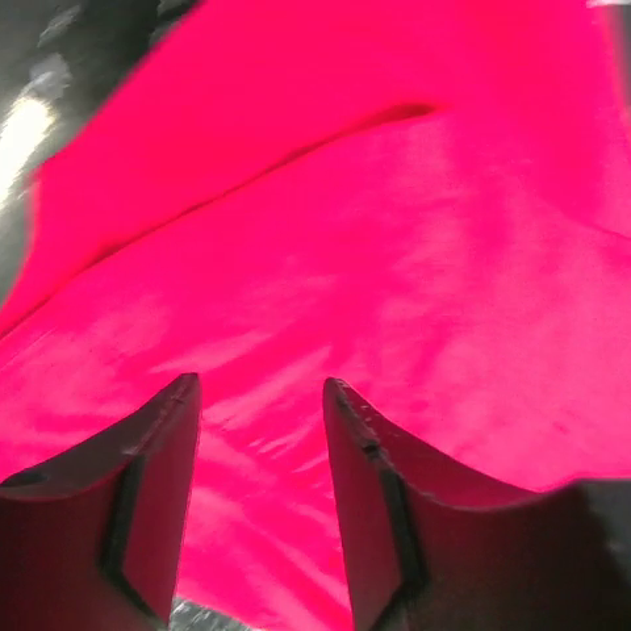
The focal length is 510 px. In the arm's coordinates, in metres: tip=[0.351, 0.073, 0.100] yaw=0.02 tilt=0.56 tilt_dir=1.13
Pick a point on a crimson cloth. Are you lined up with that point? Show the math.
Crimson cloth: pixel (384, 196)
Going straight down, the gripper lands at: (211, 296)
Error right in the picture: about 0.077 m
Error up in the picture: about 0.042 m
Picture right, in the arm's axes = (cos(yaw), sin(yaw)) = (cos(0.02), sin(0.02)) = (1.000, 0.020)
Picture up, in the arm's axes = (-sin(yaw), cos(yaw)) = (-0.020, 1.000)
Move = error right * picture right + error up * picture up = 0.077 * (1.000, 0.020) + 0.042 * (-0.020, 1.000) = (0.076, 0.044) m
New position = tip + move = (0.351, 0.073) + (0.076, 0.044) = (0.427, 0.117) m
Length of the move = sqrt(0.076^2 + 0.044^2) = 0.088 m
Lined up (within 0.02 m)? 0.088 >= 0.02, so no
